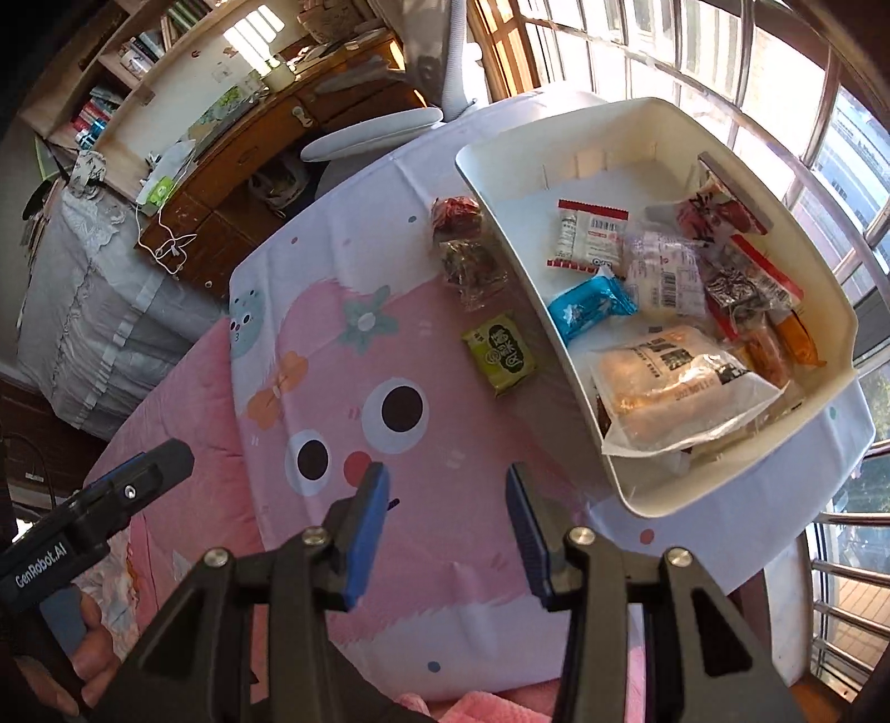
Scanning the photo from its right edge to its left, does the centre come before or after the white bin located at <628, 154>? after
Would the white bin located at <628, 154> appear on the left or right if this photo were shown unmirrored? right
